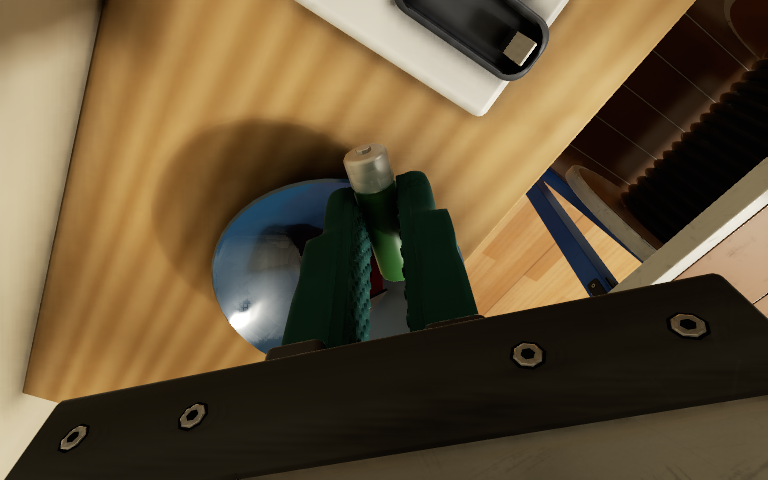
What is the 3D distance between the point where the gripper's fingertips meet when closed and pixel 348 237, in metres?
0.04

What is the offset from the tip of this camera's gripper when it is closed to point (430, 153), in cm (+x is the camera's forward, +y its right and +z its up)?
(8.9, 2.7, 3.6)

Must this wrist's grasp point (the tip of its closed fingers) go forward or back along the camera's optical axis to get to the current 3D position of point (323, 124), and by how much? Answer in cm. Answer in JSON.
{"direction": "forward", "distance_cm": 7.9}

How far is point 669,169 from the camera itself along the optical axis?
31.29 inches

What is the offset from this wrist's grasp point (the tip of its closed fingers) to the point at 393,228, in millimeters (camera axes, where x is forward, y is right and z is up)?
(-10, 4, -9)

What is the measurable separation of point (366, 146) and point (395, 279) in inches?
1.95

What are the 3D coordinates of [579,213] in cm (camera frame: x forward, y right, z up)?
(137.6, 63.6, 8.6)

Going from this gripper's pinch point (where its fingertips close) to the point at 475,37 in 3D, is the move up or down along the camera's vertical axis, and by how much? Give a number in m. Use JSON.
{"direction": "up", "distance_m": 0.076}

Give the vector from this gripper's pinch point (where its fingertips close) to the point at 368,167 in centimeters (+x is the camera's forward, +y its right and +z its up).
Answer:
(-2.4, -0.4, 0.9)

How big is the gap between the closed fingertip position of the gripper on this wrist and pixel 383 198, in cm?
1.7

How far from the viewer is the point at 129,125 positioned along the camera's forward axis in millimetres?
229

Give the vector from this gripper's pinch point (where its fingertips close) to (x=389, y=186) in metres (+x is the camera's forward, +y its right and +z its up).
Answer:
(-0.016, 0.002, 0.004)

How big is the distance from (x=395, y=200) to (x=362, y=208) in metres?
0.01

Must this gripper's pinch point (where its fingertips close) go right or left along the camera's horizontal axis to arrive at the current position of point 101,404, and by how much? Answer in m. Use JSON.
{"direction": "left", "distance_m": 0.047}

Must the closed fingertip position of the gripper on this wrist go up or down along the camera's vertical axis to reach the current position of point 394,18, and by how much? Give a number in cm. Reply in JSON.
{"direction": "up", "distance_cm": 8.2}

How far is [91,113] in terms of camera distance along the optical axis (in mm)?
225

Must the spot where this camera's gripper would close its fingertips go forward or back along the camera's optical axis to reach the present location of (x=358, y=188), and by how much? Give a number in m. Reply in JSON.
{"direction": "back", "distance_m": 0.018}

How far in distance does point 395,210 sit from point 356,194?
14 mm

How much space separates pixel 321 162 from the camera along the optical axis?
24.3 cm

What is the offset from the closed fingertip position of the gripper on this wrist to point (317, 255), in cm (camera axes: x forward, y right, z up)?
(-3.7, -1.8, -1.7)
